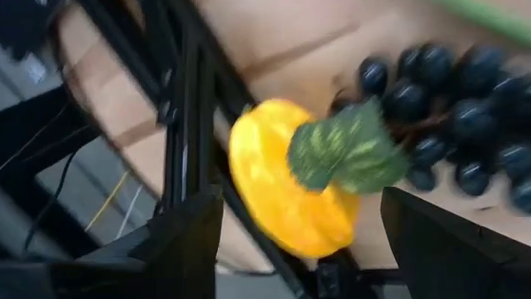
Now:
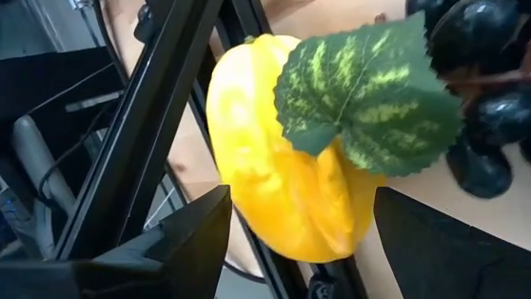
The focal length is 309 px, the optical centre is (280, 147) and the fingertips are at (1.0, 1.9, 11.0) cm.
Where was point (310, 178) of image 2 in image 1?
[319, 204]
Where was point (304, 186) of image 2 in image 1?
[315, 210]
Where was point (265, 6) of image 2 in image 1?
[242, 71]
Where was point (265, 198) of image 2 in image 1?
[286, 221]
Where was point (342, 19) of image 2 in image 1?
[306, 79]
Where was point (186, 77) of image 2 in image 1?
[207, 144]
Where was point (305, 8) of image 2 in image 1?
[277, 72]
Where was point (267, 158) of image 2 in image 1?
[283, 196]
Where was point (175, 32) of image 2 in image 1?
[191, 116]
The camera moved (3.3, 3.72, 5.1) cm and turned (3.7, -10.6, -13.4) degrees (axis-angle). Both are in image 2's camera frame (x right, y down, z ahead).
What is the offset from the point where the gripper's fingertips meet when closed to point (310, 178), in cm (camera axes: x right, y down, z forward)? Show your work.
Same point in image 1: (319, 204)
Lens distortion: small
Without the rotation = (319, 204) rotated by (-3.7, 10.6, 13.4) degrees = (362, 242)
Shift in y = 242 - 178 = 64 px
Pixels from centre = 242 - 147 = 95 px
Depth = (focal length * move down - pixels from centre * move ahead) / shift = (309 * 3.72 - 95 * 5.1) / 64 = (1149.48 - 484.5) / 64 = 664.98 / 64 = 10.4 cm
Right of the camera = (x - centre x) * depth / focal length = (310 - 280) * 10.4 / 309 = 1.0 cm
Down from the camera = (y - centre y) * depth / focal length = (178 - 147) * 10.4 / 309 = 1.0 cm
From the fingertips = (right, down, depth) - fingertips = (1.0, 1.0, 10.4) - (1.0, 1.9, 11.0) = (0.0, -0.9, -0.6) cm
Between the fingers? yes
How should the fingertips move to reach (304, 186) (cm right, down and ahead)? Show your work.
Same point in image 1: (315, 210)
Lens distortion: small
Without the rotation = (315, 210) rotated by (-3.7, 10.6, 13.4) degrees = (356, 247)
Shift in y = 247 - 186 = 61 px
Pixels from centre = 247 - 147 = 100 px
Depth = (focal length * move down - pixels from centre * move ahead) / shift = (309 * 3.72 - 100 * 5.1) / 61 = (1149.48 - 510) / 61 = 639.48 / 61 = 10.5 cm
Right of the camera = (x - centre x) * depth / focal length = (304 - 280) * 10.5 / 309 = 0.8 cm
Down from the camera = (y - centre y) * depth / focal length = (186 - 147) * 10.5 / 309 = 1.3 cm
From the fingertips = (right, down, depth) - fingertips = (0.8, 1.3, 10.5) - (1.0, 1.9, 11.0) = (-0.2, -0.6, -0.5) cm
Between the fingers? yes
